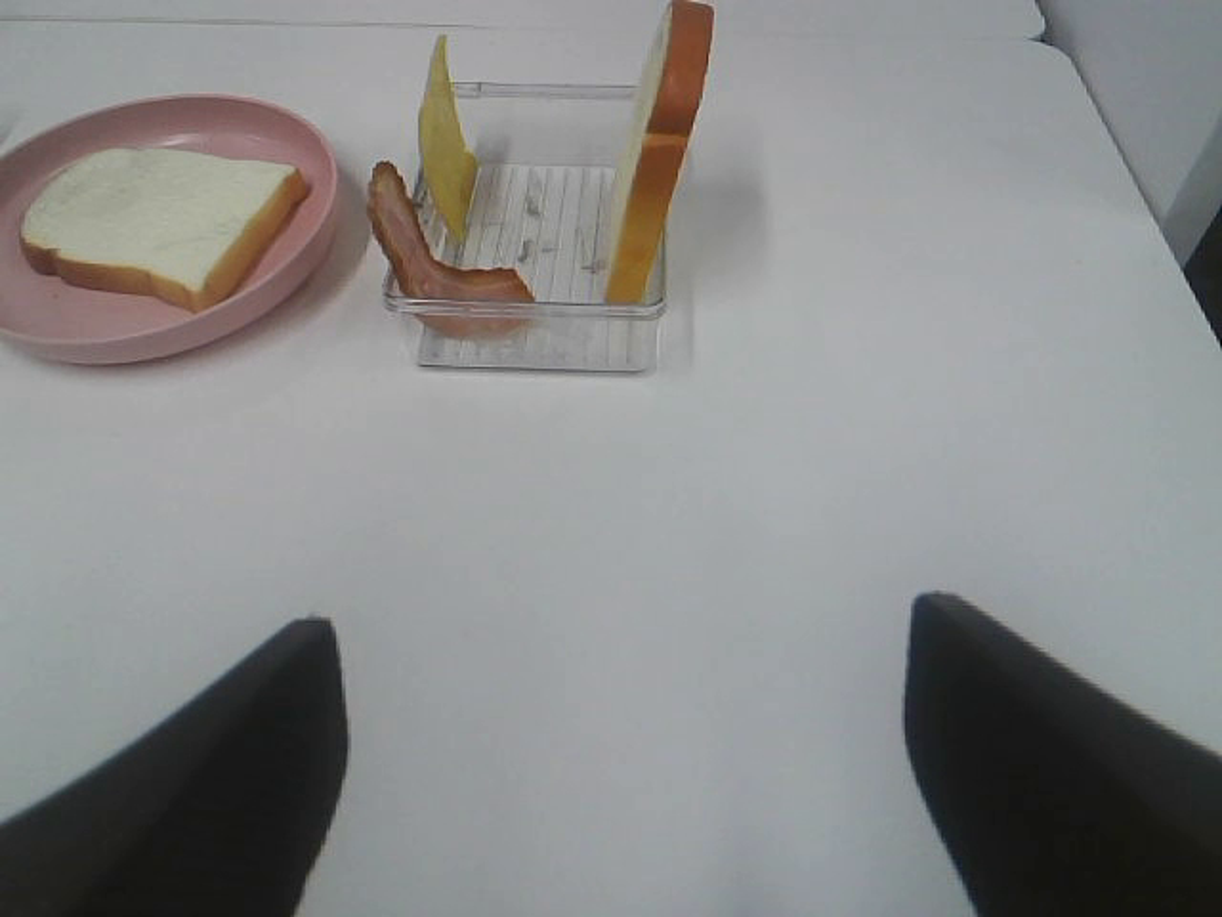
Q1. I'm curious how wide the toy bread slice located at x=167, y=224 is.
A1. 13.0cm

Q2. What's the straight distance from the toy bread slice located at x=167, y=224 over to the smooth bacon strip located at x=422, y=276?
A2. 15.8cm

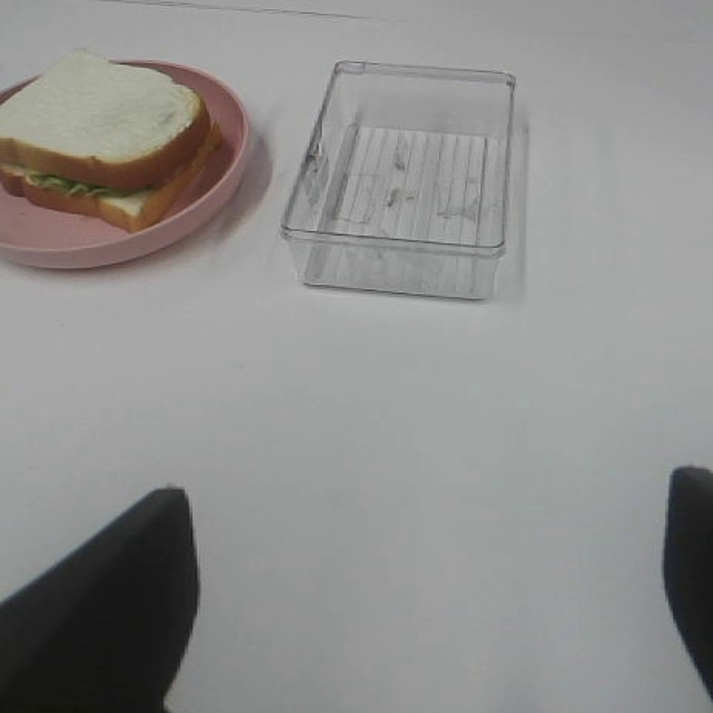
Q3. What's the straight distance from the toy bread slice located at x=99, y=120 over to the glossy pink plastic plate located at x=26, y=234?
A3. 8.7cm

